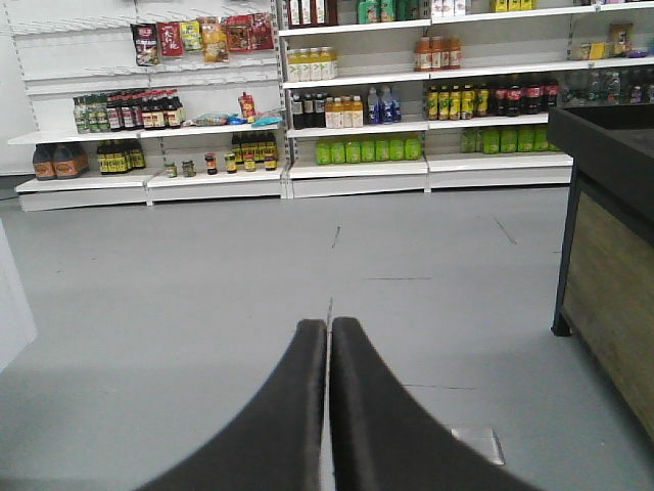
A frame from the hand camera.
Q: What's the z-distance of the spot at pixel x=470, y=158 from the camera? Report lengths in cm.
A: Close to 333.1 centimetres.
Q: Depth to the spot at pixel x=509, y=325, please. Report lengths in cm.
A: It's 178.0 centimetres away.
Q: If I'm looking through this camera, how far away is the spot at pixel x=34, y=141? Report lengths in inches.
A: 135.0 inches from the camera.
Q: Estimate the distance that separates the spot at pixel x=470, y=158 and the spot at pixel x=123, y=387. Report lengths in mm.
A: My estimate is 2539 millimetres.
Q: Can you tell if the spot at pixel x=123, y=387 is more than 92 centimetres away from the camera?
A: Yes
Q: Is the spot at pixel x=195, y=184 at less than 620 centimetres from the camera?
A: Yes
